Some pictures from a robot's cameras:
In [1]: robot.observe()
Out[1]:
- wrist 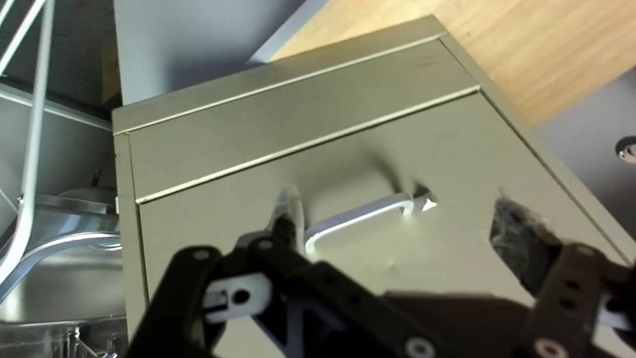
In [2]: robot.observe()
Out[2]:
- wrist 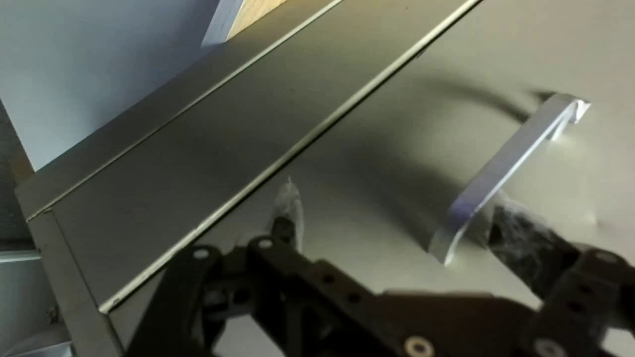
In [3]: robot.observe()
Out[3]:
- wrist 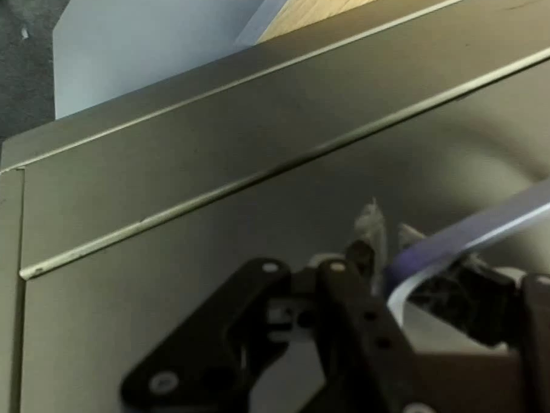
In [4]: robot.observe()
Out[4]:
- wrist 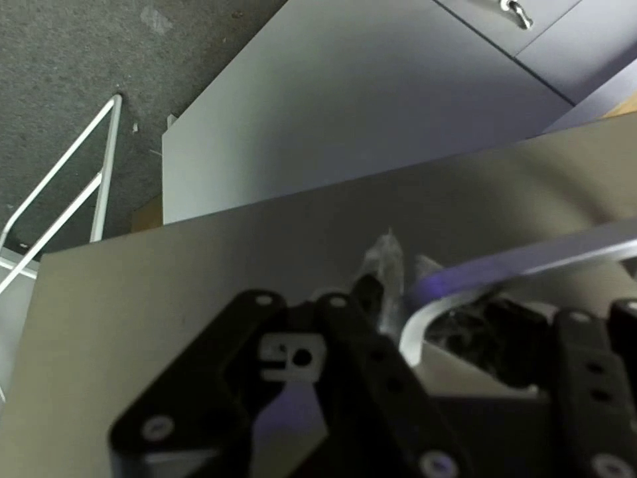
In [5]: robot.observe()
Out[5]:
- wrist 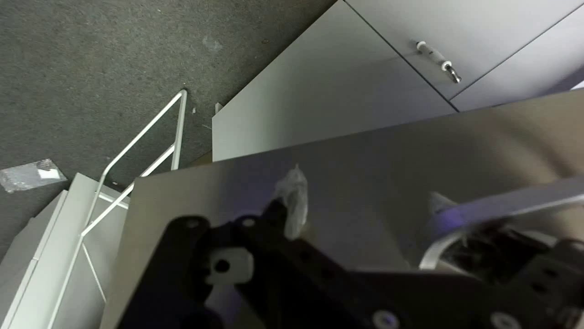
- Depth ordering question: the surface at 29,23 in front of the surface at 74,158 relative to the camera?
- Yes
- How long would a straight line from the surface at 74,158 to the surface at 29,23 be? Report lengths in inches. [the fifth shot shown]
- Around 18.5 inches
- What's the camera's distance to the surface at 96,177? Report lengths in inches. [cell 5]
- Around 50.1 inches
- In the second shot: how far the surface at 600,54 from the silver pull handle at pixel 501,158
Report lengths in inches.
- Around 4.9 inches
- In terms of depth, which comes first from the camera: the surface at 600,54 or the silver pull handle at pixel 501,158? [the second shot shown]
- The silver pull handle at pixel 501,158
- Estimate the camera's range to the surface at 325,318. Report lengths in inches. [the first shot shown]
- Around 3.5 inches
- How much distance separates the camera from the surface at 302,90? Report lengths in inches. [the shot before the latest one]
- Around 29.8 inches
